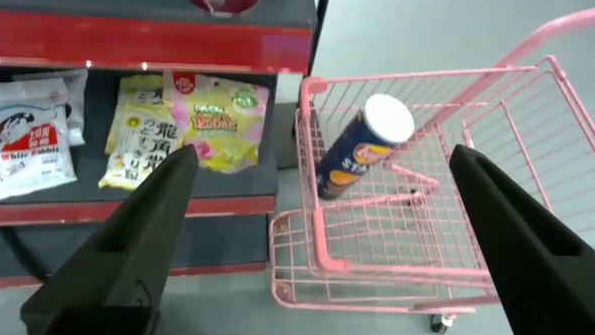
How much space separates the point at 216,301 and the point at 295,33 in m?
0.953

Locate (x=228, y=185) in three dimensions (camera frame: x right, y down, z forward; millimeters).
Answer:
(-137, 36, 658)

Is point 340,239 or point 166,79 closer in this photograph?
point 166,79

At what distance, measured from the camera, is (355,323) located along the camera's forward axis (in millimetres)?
1061

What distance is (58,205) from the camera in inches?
23.85

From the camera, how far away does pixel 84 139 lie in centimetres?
65.6

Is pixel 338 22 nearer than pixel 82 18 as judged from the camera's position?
No

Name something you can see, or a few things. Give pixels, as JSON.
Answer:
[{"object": "pink wire cart", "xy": [305, 84]}]

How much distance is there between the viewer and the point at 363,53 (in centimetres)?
166.6

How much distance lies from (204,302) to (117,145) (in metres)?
0.612

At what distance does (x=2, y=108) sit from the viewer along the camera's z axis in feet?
1.993

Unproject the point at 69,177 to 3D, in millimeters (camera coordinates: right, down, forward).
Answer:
(-421, 18, 612)

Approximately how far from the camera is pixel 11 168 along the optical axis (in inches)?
23.19

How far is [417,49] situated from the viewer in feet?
5.705

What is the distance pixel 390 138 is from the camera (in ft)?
1.306

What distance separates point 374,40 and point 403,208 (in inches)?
37.89

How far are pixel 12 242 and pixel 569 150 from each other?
2.166 meters

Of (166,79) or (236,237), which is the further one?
(236,237)
